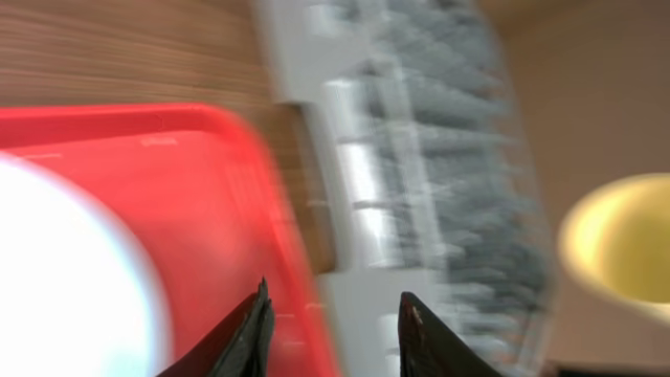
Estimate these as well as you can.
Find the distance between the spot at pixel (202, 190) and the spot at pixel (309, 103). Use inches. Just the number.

4

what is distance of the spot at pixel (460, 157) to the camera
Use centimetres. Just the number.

54

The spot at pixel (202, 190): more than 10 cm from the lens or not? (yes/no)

yes

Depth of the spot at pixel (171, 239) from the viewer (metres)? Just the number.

0.20

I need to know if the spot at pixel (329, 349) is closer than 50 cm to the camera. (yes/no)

yes

